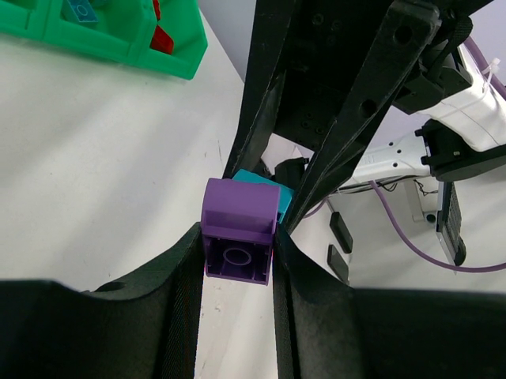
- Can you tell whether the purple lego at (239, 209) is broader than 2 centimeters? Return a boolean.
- true
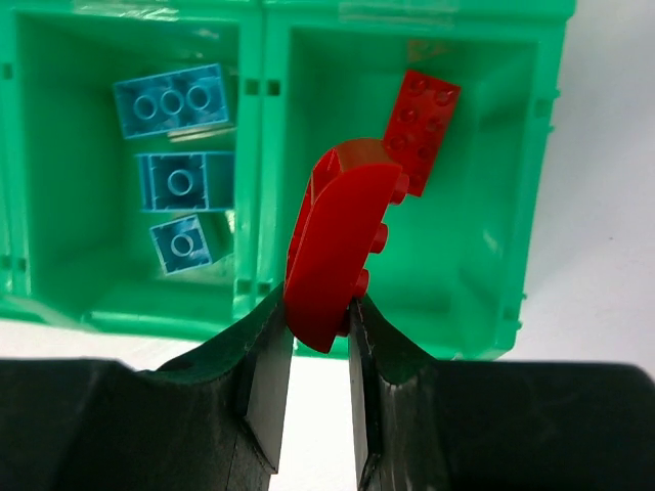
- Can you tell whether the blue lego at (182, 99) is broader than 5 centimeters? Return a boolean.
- false
